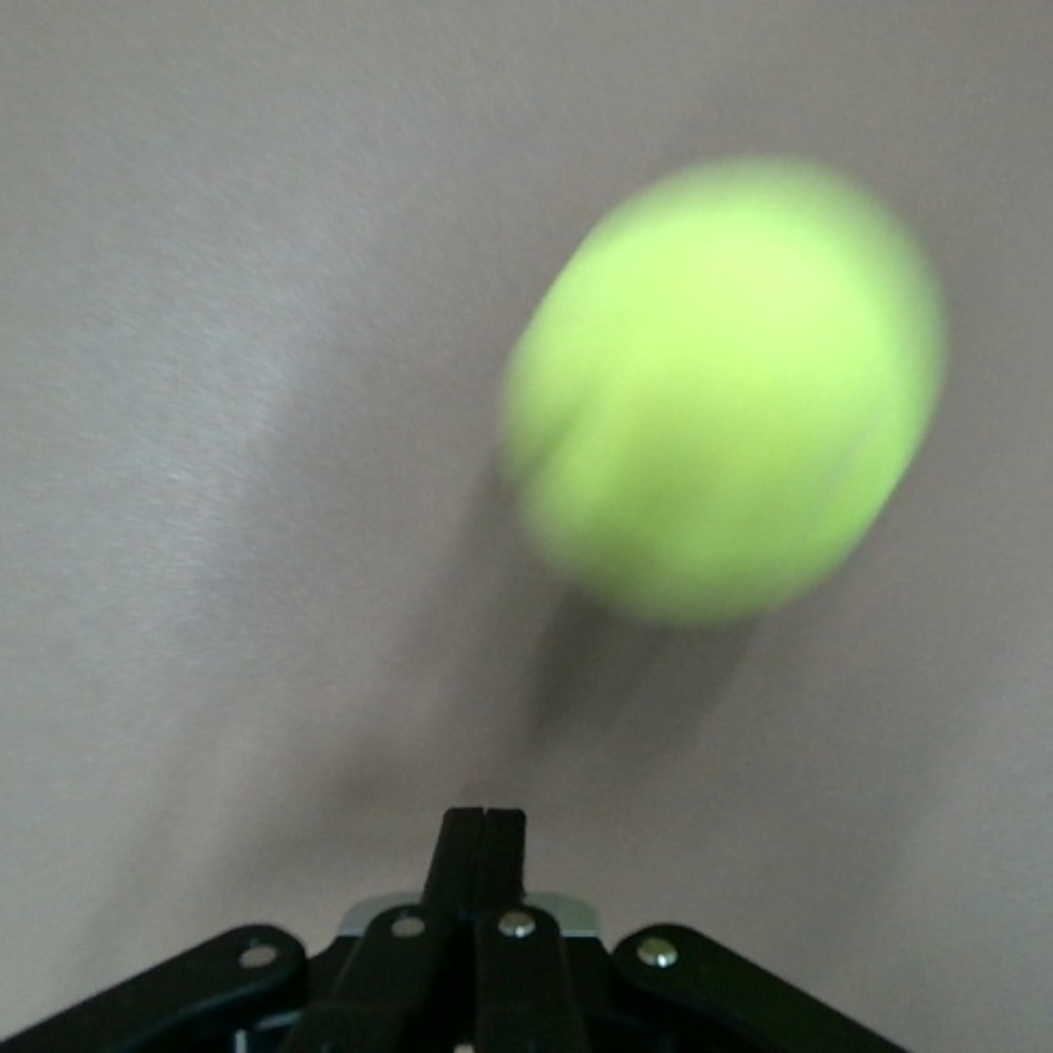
Could you tell me the width of the tennis ball? [centimetres] Digits only.

9.0

Quick one: depth of the tennis ball? [centimetres] Digits only.

18.3

